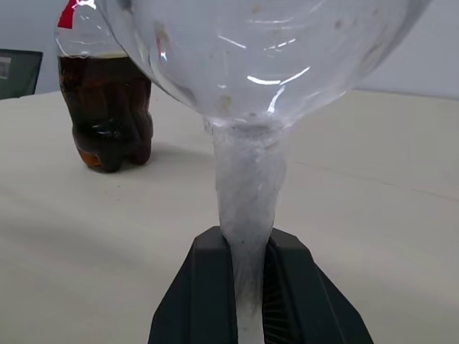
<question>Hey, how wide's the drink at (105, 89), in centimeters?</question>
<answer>Approximately 6 cm.</answer>
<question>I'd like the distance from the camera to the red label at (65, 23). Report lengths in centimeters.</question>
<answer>Approximately 23 cm.</answer>
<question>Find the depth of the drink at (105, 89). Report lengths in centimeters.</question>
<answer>Approximately 25 cm.</answer>
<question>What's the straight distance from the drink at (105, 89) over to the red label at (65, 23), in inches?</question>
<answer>Approximately 2 in.</answer>
